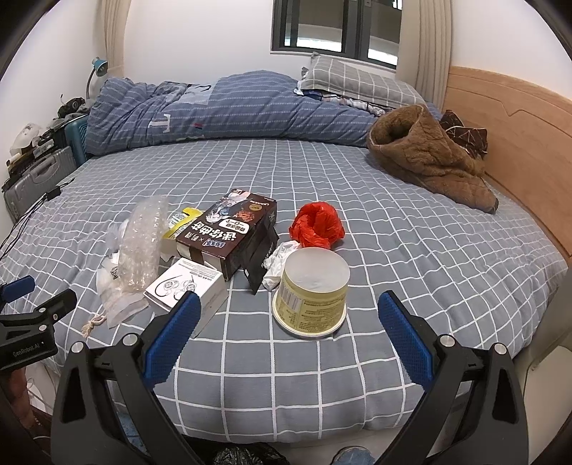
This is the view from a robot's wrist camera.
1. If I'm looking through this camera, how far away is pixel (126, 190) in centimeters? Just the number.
48.1
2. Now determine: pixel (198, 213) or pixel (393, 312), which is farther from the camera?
pixel (198, 213)
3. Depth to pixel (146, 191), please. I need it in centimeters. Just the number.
47.2
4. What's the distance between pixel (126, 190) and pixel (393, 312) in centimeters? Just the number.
65.6
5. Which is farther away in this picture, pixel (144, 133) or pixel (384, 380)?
pixel (144, 133)
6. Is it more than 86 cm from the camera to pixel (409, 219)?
no
